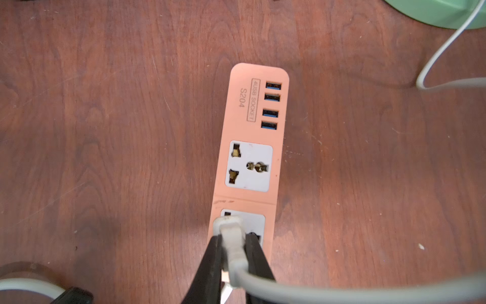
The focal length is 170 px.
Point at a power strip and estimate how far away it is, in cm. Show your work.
Pixel: (254, 125)
Opposite edges: (218, 158), (280, 165)
Apparent size = sqrt((280 - 218)**2 + (165 - 158)**2) = 62 px
Physical size ~ 5.3 cm
Depth = focal length * physical size / apparent size = 170 * 5.3 / 62 = 14.5 cm
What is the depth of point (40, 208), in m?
0.17
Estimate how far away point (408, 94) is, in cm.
17.7
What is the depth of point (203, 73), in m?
0.19
